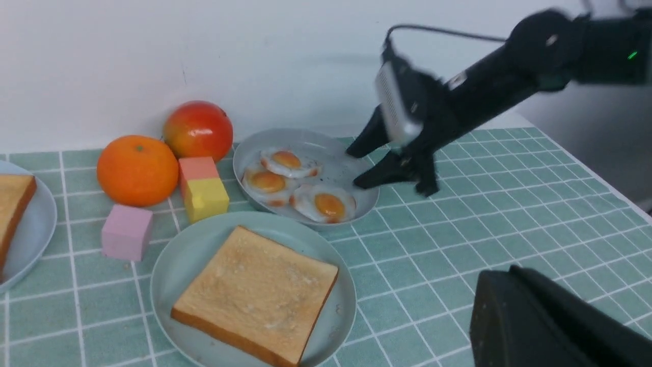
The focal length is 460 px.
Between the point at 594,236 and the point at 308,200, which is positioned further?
the point at 594,236

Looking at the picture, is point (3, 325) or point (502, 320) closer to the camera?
point (502, 320)

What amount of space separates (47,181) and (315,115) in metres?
0.336

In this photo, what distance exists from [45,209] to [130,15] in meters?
0.205

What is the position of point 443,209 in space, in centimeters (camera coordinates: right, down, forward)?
(16.2, 2.9, 65.2)

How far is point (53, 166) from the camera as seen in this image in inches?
19.41

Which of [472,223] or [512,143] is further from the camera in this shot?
[512,143]

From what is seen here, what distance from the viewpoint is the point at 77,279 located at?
0.401 m

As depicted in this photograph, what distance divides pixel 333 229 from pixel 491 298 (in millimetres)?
455

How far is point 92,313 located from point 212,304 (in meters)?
0.099

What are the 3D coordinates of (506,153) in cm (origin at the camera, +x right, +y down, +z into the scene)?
(32.1, -6.4, 83.7)

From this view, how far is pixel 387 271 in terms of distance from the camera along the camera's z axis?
54.0 centimetres

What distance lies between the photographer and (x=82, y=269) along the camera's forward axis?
1.342 ft

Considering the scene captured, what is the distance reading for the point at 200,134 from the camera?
0.504m

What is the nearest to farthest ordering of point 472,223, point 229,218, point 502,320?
point 502,320
point 229,218
point 472,223

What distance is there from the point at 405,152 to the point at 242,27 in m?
0.237

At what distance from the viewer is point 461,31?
0.658 m

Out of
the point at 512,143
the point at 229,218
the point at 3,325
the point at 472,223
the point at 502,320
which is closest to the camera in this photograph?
the point at 502,320

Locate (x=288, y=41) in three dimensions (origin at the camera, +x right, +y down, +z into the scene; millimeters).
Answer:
(-49, -176, 550)

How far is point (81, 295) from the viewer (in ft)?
1.283

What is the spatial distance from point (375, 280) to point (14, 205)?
1.183 feet

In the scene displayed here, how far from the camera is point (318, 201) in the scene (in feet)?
1.772

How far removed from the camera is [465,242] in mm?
606
